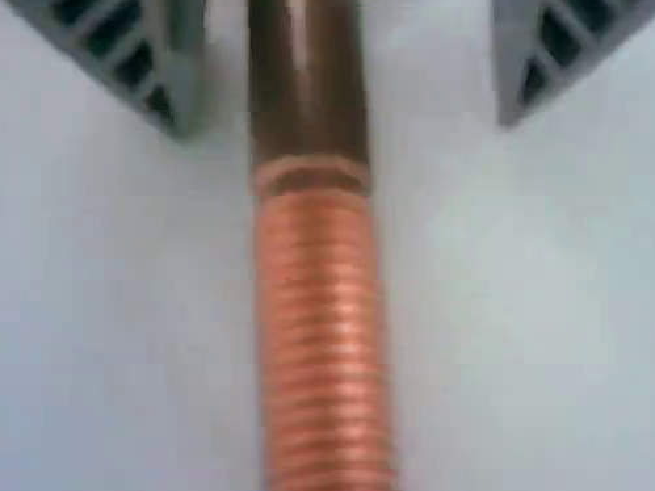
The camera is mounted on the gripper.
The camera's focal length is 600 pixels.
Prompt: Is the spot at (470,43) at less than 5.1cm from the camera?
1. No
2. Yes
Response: 1. No

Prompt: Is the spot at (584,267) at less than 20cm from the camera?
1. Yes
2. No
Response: 1. Yes

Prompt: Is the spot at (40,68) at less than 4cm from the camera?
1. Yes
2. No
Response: 2. No

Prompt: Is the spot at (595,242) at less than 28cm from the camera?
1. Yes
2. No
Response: 1. Yes

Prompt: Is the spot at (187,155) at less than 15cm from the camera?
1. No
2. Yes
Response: 2. Yes

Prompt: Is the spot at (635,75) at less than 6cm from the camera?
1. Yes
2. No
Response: 2. No

